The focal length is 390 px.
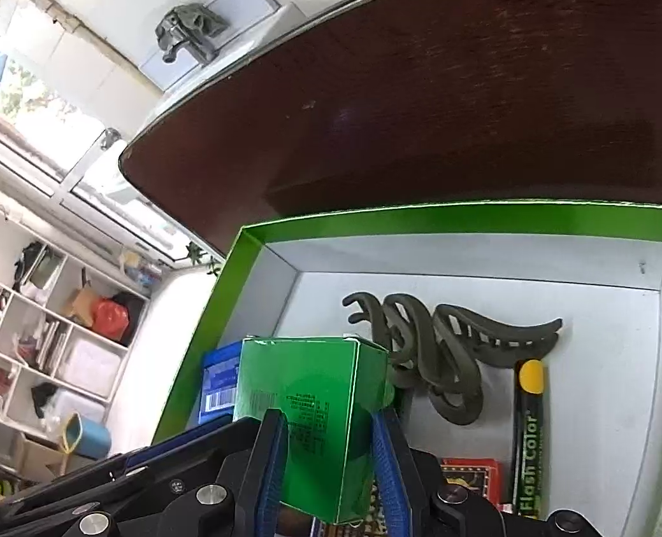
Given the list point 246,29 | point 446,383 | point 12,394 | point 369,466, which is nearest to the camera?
point 369,466

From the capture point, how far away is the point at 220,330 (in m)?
0.270

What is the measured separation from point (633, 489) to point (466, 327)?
0.120 metres

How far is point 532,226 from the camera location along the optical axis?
165 millimetres

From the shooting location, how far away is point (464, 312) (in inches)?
7.31

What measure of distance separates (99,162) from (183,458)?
154.4 centimetres

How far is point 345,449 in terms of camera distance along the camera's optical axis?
10.6cm

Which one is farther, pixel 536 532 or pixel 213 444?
pixel 213 444

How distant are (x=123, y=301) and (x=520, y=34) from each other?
2.187 metres

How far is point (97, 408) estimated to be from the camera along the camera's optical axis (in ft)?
5.644

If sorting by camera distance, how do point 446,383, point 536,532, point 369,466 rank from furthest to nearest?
point 446,383 > point 369,466 > point 536,532

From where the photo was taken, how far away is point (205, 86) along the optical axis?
193 mm

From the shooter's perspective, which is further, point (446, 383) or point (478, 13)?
point (446, 383)

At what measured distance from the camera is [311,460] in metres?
0.111

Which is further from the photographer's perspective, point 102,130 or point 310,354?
point 102,130

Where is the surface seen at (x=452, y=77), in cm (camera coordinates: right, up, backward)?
(5.0, 8.1, -14.6)

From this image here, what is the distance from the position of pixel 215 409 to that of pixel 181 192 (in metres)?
0.175

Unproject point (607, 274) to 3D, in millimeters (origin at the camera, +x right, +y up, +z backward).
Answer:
(141, 2, -166)

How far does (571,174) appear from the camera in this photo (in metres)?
0.161

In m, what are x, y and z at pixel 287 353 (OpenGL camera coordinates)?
(-0.015, -0.029, -0.131)

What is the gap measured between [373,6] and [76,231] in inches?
82.35

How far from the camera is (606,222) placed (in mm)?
137

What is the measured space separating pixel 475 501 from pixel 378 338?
5.29 inches
